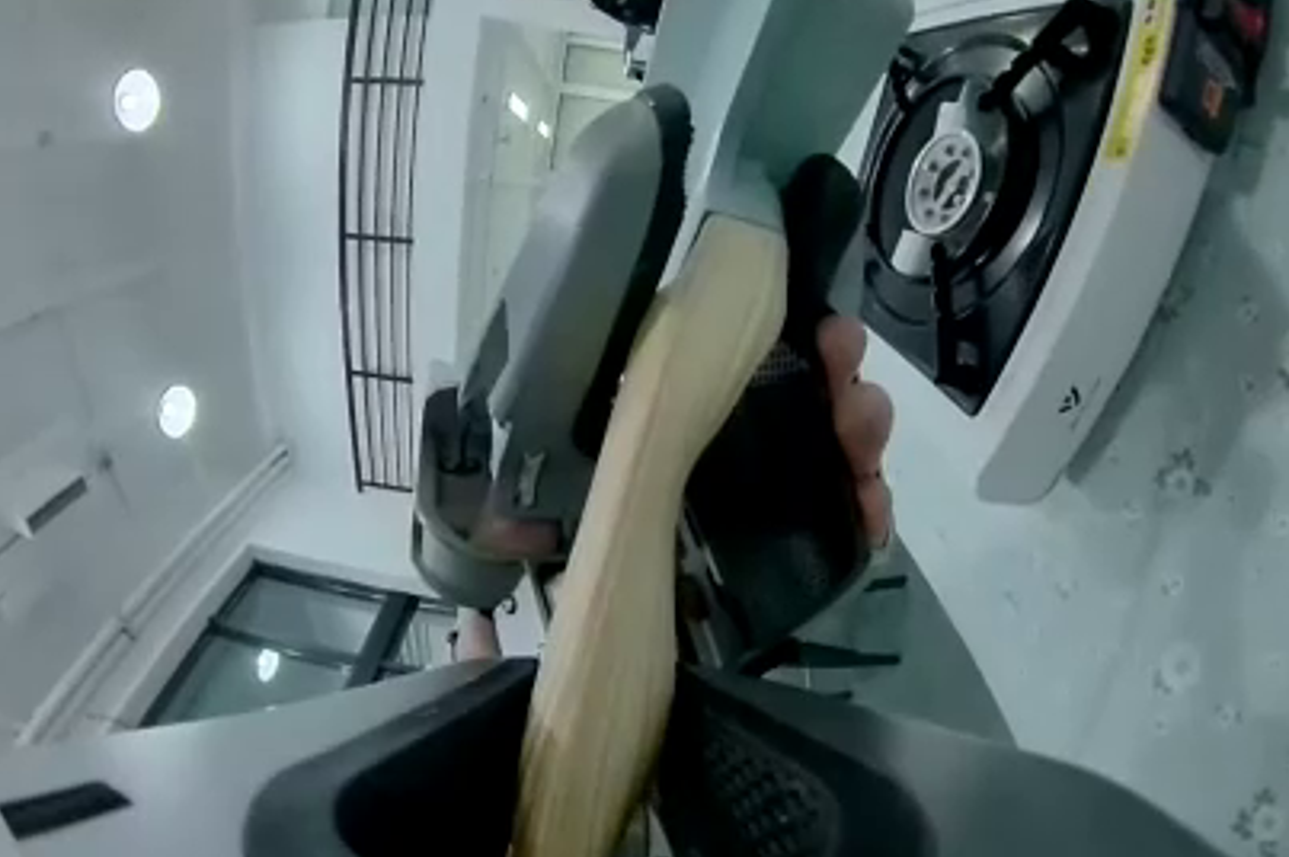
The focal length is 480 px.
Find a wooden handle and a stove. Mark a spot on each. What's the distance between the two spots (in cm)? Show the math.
Wooden handle: pixel (602, 679), depth ≈ 7.6 cm
Stove: pixel (1015, 206), depth ≈ 19.2 cm
Offset in the image plane ≈ 26.4 cm
Depth offset = 19.2 - 7.6 = 11.6 cm
Straight-line distance = √(offset in the image plane² + depth offset²) = √(26.4² + 11.6²) = 28.8 cm
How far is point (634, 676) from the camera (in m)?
0.078
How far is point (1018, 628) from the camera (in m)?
0.226
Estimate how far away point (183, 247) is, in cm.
348.7
